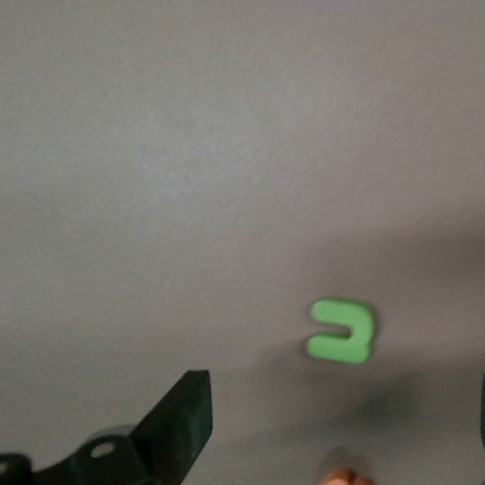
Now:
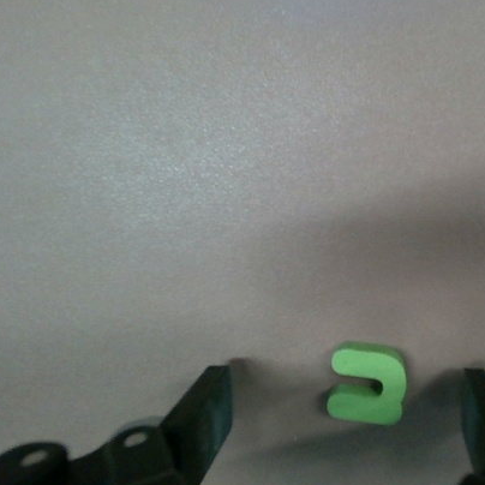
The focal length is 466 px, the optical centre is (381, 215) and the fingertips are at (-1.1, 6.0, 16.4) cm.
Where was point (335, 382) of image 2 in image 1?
[314, 330]
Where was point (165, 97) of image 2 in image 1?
[183, 95]
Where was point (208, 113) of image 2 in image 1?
[218, 108]
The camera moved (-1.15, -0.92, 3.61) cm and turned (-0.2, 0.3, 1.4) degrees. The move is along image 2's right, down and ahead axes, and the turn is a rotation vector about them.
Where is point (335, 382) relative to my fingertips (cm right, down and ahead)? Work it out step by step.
Same point in image 1: (314, 330)
Lens distortion: small
Corrected for the turn = (314, 330) rotated by (0.2, -0.3, -1.4) degrees = (314, 330)
Parallax in y = 330 − 382 = -52 px
Pixels from centre = 330 − 215 = 115 px
Depth = (focal length × move down − pixels from centre × move ahead) / parallax = (466 × (-0.92) − 115 × 3.61) / (-52) = (-428.72 − 415.15) / (-52) = -843.87 / (-52) = 16.2 cm
Right of the camera = (x − centre x) × depth / focal length = (335 − 381) × 16.2 / 466 = -1.6 cm
Down from the camera = (y − centre y) × depth / focal length = (382 − 215) × 16.2 / 466 = 5.8 cm
Offset = (right, down, depth) − fingertips = (-1.6, 5.8, 16.2) − (-1.1, 6.0, 16.4) = (-0.5, -0.2, -0.2) cm
Between the fingers? yes
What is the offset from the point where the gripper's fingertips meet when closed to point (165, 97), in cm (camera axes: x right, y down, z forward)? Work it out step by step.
Same point in image 1: (183, 95)
Lens distortion: small, but the parallax is too slight for a reliable depth
Estimated depth ≈ 15.1 cm
Right of the camera = (x − centre x) × depth / focal length = (165 − 381) × 15.1 / 466 = -7.0 cm
Down from the camera = (y − centre y) × depth / focal length = (97 − 215) × 15.1 / 466 = -3.8 cm
Offset = (right, down, depth) − fingertips = (-7.0, -3.8, 15.1) − (-1.1, 6.0, 16.4) = (-5.9, -9.8, -1.3) cm
Between the fingers? no
